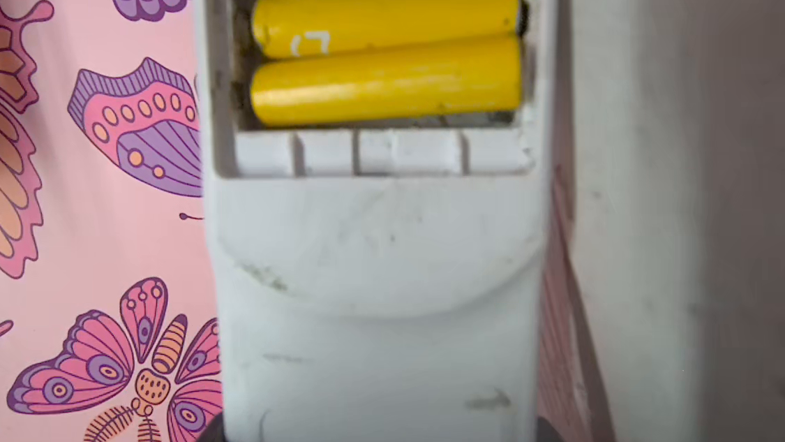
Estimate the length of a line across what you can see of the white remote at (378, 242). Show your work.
Real size ≈ 5.4 cm
Edges: (206, 242), (546, 242)
Size in the image = 546 - 206 = 340 px
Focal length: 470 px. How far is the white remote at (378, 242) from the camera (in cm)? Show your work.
Distance from the camera = focal length · real size / size in the image = 470 · 5.4 / 340 = 7.5 cm
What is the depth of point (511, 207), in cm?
7.2
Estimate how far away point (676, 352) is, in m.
0.066
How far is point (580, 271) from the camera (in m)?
0.085
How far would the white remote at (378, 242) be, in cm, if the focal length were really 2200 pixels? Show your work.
Distance from the camera = focal length · real size / size in the image = 2200 · 5.4 / 340 = 34.9 cm
